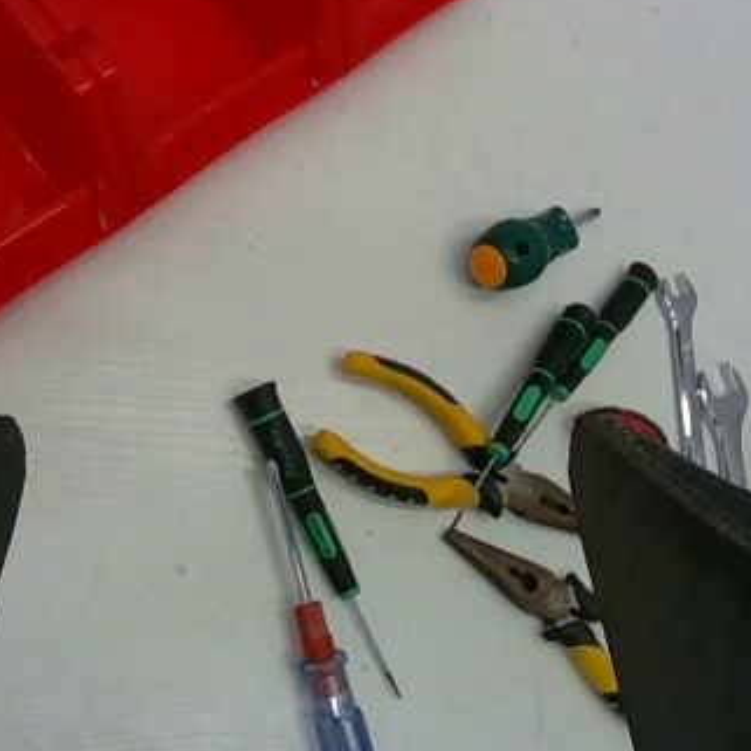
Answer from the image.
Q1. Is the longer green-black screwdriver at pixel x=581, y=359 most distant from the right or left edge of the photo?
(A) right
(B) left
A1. B

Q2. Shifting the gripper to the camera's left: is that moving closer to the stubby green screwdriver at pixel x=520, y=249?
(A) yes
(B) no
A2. B

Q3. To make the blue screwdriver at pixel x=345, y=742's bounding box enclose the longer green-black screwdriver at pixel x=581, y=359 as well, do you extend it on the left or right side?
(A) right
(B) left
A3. A

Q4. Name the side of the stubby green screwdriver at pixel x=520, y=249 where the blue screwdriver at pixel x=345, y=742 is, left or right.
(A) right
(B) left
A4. B

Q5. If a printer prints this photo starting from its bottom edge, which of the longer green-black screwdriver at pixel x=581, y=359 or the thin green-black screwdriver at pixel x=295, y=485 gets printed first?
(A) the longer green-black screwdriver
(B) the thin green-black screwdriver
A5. B

